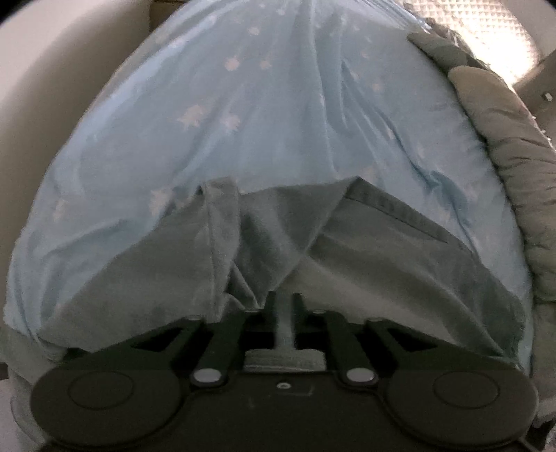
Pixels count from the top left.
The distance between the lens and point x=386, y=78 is 16.8 inches.
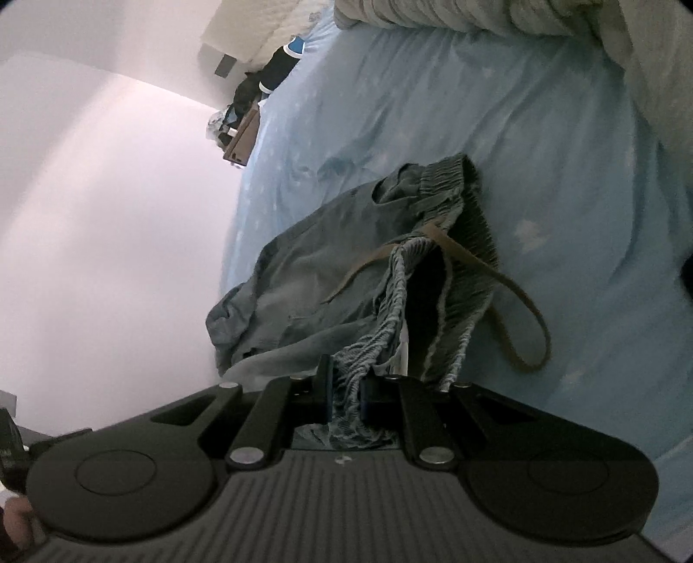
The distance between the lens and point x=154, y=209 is 50.6 inches.
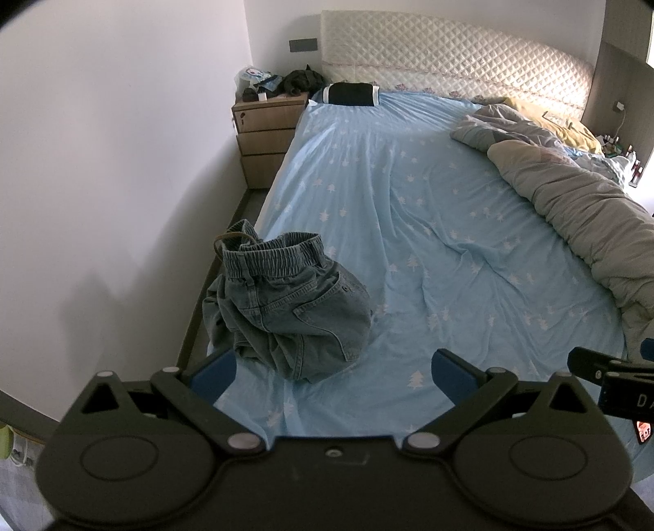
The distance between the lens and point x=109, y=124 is 23.9 inches.
